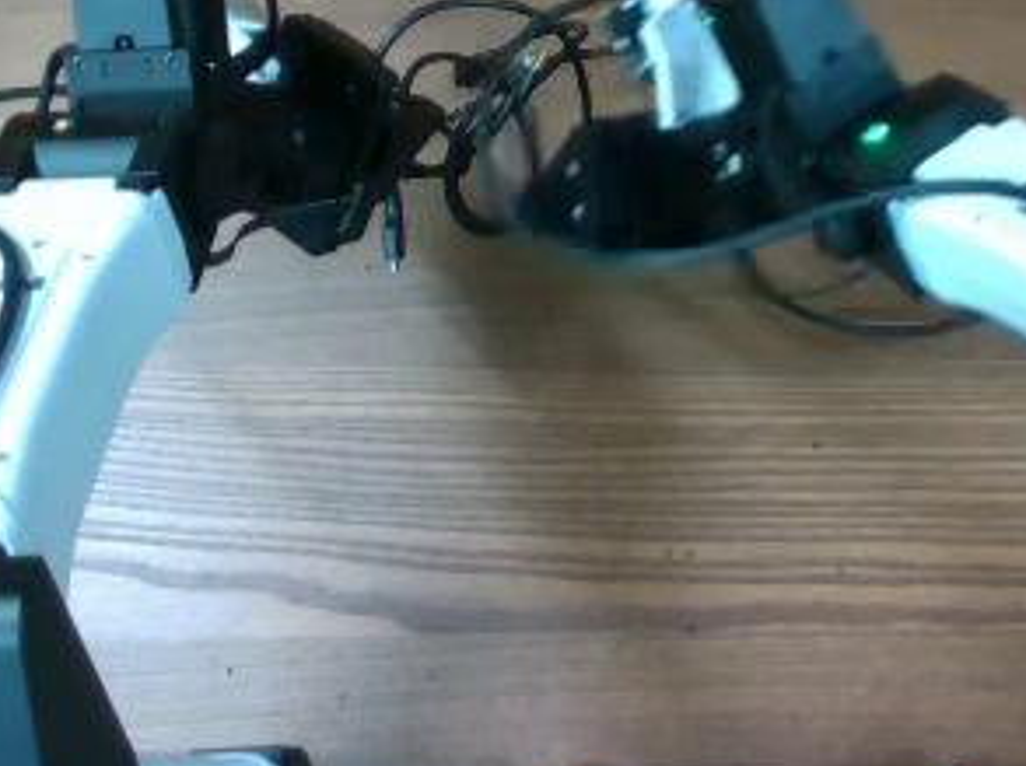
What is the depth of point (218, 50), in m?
0.675
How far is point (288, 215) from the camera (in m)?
0.774
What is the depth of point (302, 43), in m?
0.750
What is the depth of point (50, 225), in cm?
55.1
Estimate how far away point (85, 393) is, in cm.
51.6
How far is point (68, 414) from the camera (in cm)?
50.1
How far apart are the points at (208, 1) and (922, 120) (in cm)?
30.0
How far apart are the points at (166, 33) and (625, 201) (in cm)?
22.7
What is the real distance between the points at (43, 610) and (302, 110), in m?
0.339
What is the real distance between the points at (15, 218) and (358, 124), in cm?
20.9
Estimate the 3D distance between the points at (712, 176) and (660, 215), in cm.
3.1
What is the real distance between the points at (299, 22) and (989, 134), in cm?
33.3
